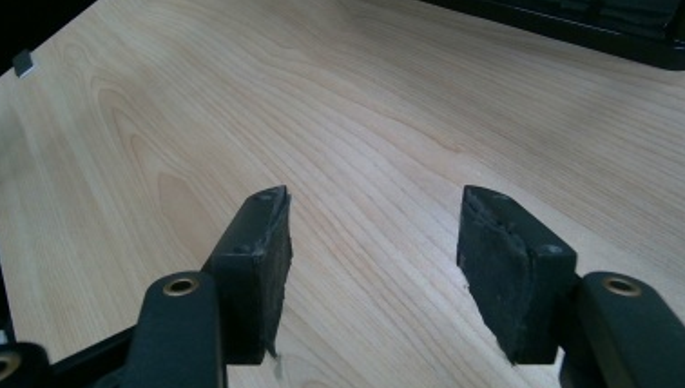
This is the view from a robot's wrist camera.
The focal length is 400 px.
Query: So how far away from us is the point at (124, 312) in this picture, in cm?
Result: Roughly 22.1 centimeters.
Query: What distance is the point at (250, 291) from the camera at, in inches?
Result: I'd estimate 2.8 inches.
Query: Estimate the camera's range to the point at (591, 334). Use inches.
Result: It's roughly 2.4 inches from the lens.
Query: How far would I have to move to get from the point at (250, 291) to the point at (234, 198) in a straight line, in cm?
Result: Straight line: 17.3 centimeters.
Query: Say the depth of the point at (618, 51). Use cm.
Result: Around 19.7 centimeters.
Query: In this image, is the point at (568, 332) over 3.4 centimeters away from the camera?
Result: yes
